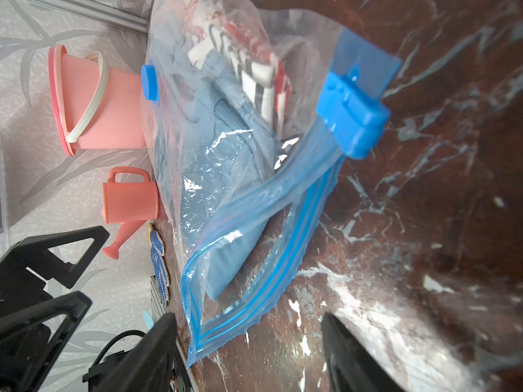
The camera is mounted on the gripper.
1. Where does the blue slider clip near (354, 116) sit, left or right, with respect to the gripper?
right
